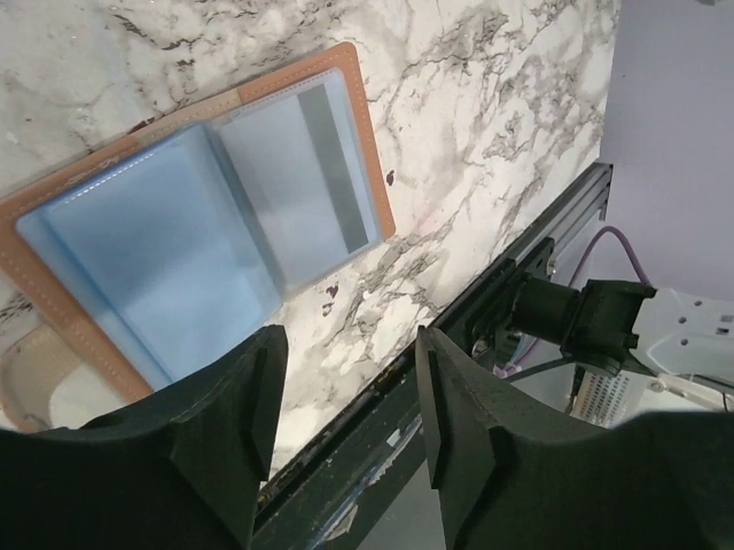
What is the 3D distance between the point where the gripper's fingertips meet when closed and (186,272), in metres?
0.074

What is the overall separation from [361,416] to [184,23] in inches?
10.73

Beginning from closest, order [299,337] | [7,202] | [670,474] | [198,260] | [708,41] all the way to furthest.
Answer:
[670,474], [7,202], [198,260], [299,337], [708,41]

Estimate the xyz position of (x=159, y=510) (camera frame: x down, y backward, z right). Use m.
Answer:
(0.034, -0.065, -0.031)

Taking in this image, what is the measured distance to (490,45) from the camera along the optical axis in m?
0.328

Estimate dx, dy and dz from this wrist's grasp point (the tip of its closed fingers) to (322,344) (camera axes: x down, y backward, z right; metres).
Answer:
(0.020, -0.127, -0.023)

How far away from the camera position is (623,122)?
24.02 inches

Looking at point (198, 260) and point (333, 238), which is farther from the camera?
point (333, 238)

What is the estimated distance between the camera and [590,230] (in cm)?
68.8

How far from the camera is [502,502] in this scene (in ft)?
0.204

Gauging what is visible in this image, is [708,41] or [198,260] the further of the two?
[708,41]

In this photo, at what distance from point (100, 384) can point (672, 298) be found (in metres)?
0.412

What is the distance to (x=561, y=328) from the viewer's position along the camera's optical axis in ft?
1.475

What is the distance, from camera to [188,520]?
7.5cm

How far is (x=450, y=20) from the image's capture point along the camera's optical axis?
283 mm

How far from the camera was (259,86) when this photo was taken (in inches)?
7.16

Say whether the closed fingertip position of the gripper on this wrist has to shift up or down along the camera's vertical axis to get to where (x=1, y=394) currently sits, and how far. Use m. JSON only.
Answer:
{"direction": "down", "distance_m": 0.020}

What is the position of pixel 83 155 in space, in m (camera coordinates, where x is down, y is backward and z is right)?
(-0.042, -0.150, -0.097)

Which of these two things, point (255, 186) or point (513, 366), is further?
point (513, 366)

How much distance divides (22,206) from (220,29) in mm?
97

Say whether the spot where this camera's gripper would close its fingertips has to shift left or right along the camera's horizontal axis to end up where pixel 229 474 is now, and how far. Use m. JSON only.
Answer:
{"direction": "left", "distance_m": 0.023}

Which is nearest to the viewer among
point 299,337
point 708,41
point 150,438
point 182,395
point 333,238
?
point 150,438

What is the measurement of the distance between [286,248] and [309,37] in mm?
98

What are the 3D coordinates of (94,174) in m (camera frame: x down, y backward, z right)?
(-0.035, -0.149, -0.093)

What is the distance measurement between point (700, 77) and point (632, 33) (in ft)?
0.314

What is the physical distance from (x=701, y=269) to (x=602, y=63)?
343mm

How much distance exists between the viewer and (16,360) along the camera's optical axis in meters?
0.151
